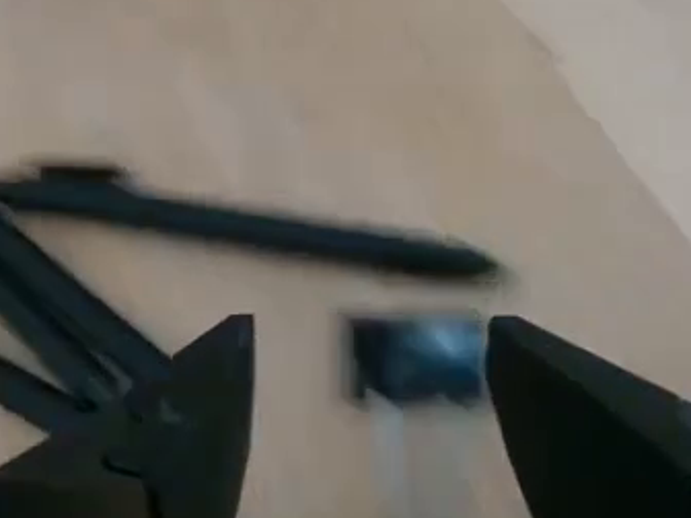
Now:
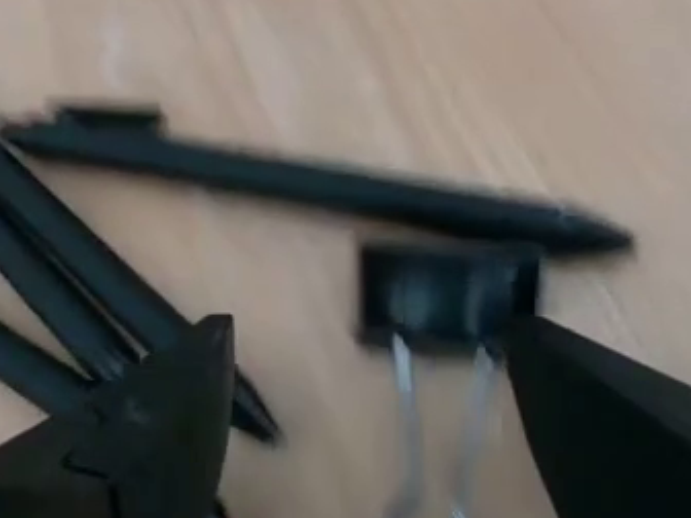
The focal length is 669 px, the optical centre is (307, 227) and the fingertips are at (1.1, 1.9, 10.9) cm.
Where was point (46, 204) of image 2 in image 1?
[30, 252]
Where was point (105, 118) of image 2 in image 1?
[77, 174]
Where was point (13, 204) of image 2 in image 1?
[0, 252]
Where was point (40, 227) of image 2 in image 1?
[25, 272]
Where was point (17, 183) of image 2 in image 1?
[3, 234]
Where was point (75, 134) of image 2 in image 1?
[53, 189]
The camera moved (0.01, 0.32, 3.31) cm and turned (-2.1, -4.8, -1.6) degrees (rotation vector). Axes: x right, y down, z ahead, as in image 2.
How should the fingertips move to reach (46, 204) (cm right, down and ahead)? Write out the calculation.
Same point in image 1: (30, 252)
Lens distortion: small
Without the rotation = (30, 252) rotated by (2.1, 4.8, 1.6) degrees = (93, 220)
Disparity in x = 93 - 46 = 47 px
Pixels from centre = 93 - 307 = -214 px
Depth = (focal length · move right - pixels from centre · move ahead) / disparity = (669 · 0.01 - (-214) · 3.31) / 47 = (6.69 - (-708.34)) / 47 = 715.03 / 47 = 15.2 cm
Right of the camera = (x - centre x) · depth / focal length = (46 - 307) · 15.2 / 669 = -5.9 cm
Down from the camera = (y - centre y) · depth / focal length = (204 - 227) · 15.2 / 669 = -0.5 cm
Offset = (right, down, depth) - fingertips = (-5.9, -0.5, 15.2) - (1.1, 1.9, 10.9) = (-7.0, -2.4, 4.3) cm
Would the fingertips close on that exact spot? no
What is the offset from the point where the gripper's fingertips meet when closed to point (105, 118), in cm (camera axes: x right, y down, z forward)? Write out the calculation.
Same point in image 1: (77, 174)
Lens distortion: small
Without the rotation = (77, 174) rotated by (2.1, 4.8, 1.6) degrees = (139, 145)
Disparity in x = 139 - 105 = 34 px
Pixels from centre = 139 - 307 = -168 px
Depth = (focal length · move right - pixels from centre · move ahead) / disparity = (669 · 0.01 - (-168) · 3.31) / 34 = (6.69 - (-556.08)) / 34 = 562.77 / 34 = 16.6 cm
Right of the camera = (x - centre x) · depth / focal length = (105 - 307) · 16.6 / 669 = -5.0 cm
Down from the camera = (y - centre y) · depth / focal length = (118 - 227) · 16.6 / 669 = -2.7 cm
Offset = (right, down, depth) - fingertips = (-5.0, -2.7, 16.6) - (1.1, 1.9, 10.9) = (-6.1, -4.6, 5.7) cm
Would the fingertips close on that exact spot? no
